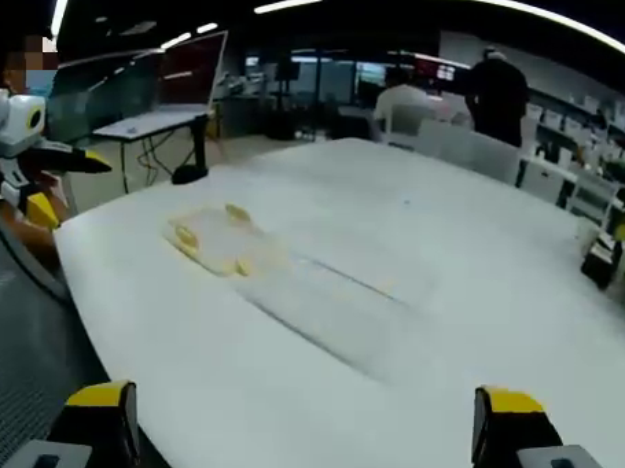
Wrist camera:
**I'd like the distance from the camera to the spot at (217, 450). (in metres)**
The spot at (217, 450) sits about 0.158 metres away.

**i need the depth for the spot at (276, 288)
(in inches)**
Its depth is about 12.9 inches.

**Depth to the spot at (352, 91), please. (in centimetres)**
I'd estimate 420.0 centimetres.

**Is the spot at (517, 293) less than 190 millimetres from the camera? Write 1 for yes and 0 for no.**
0

